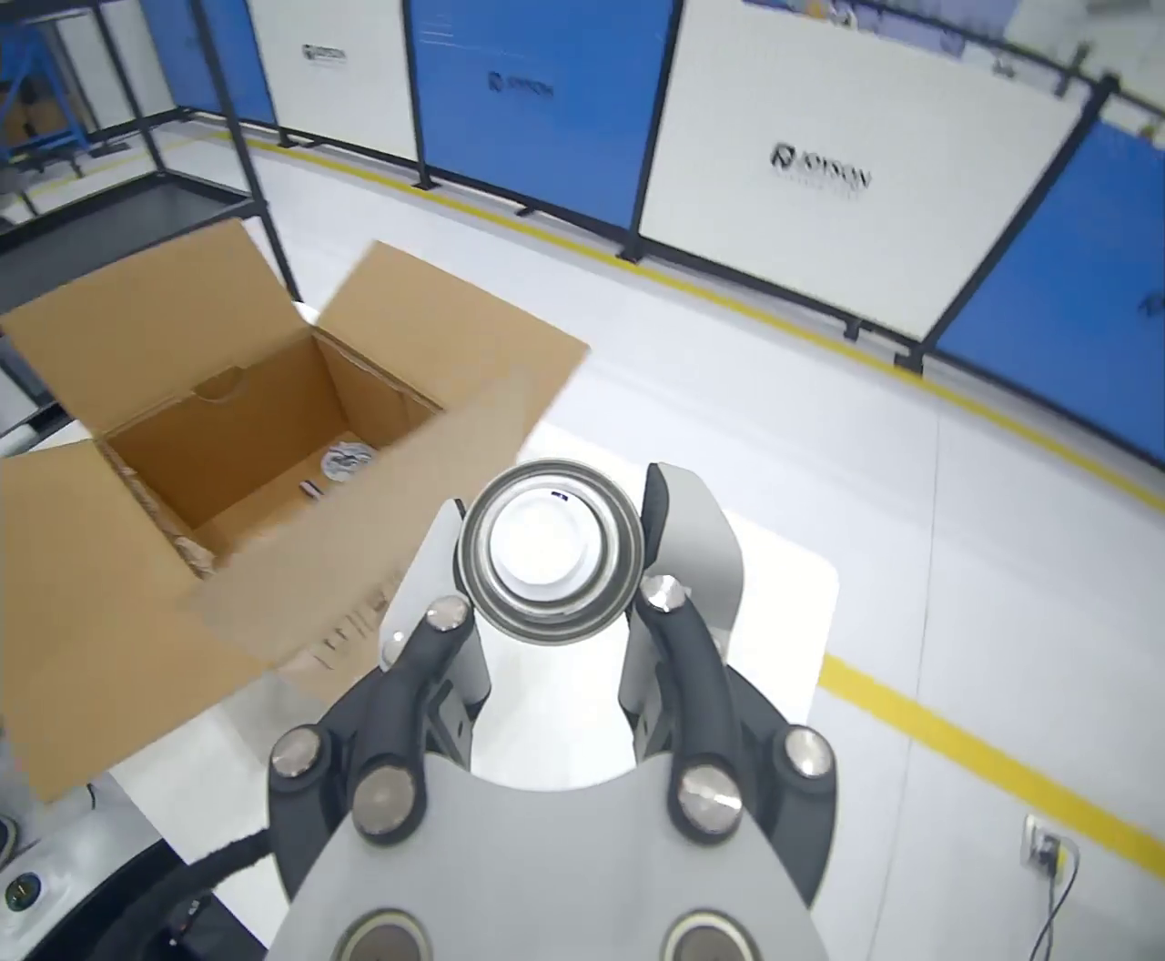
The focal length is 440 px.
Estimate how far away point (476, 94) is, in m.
2.283
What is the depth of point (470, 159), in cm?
257.7
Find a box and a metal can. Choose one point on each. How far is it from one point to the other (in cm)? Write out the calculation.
Box: pixel (212, 401), depth ~ 43.2 cm
Metal can: pixel (552, 541), depth ~ 9.1 cm
Offset across the image ~ 36.8 cm
Depth offset = 43.2 - 9.1 = 34.1 cm
Straight-line distance = sqrt(offset across the image**2 + depth offset**2) = sqrt(36.8**2 + 34.1**2) = 50.2 cm
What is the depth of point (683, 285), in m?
2.269
